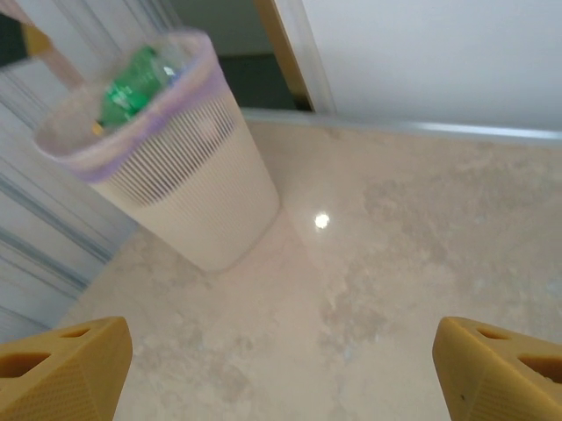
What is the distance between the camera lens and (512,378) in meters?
0.064

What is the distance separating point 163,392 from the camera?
495 millimetres

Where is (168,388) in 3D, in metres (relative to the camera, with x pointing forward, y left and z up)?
(0.497, 0.160, -0.261)

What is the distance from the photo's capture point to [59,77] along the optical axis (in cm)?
64.9

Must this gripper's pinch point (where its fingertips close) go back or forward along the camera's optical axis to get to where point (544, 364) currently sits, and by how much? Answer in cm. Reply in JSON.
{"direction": "back", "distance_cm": 2.3}

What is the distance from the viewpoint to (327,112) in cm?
85.5

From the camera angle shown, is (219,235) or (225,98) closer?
(225,98)

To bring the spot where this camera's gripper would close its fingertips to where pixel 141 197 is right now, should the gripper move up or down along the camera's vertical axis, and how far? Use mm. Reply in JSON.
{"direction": "up", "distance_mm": 47}

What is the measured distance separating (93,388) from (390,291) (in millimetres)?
434

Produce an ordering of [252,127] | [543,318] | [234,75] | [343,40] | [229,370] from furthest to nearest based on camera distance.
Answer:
[234,75] → [252,127] → [343,40] → [229,370] → [543,318]

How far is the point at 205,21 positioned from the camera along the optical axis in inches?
110.88

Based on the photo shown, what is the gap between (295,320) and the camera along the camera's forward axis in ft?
1.599

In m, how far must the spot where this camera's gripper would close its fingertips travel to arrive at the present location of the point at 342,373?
0.376

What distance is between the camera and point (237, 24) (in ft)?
8.687

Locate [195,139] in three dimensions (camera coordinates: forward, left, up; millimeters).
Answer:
(431, 104, 86)

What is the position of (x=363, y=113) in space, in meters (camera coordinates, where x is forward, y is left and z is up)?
(0.795, -0.196, 0.219)

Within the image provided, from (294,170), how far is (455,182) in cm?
29.0

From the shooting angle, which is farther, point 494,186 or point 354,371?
point 494,186

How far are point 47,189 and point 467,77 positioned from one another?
2.648 feet

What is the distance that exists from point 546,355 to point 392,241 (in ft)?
1.480

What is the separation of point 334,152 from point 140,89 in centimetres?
36.0

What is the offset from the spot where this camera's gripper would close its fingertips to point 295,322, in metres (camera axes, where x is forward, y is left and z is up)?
(0.392, -0.023, -0.126)

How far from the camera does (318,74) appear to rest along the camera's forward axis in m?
0.776

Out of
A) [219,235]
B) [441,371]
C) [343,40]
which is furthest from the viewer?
[343,40]

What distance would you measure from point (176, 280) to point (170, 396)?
0.196 m

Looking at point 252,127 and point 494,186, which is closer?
point 494,186

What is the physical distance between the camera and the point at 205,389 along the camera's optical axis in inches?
18.66
